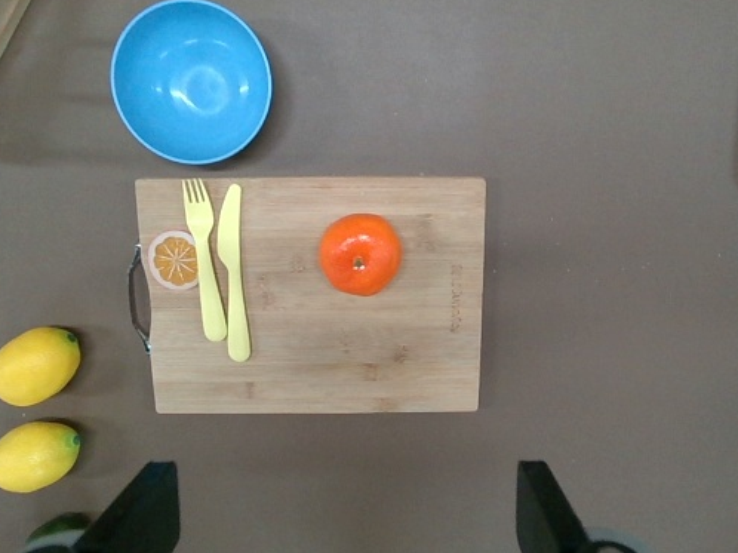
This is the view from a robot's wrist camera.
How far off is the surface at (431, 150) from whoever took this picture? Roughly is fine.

About 0.54 metres

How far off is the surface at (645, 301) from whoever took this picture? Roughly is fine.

About 0.57 metres

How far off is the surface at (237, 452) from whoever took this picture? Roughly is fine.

About 0.61 metres

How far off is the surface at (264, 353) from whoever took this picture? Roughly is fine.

About 0.57 metres

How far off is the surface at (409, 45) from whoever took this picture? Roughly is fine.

About 0.52 metres

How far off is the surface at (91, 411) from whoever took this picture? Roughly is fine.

About 0.61 metres

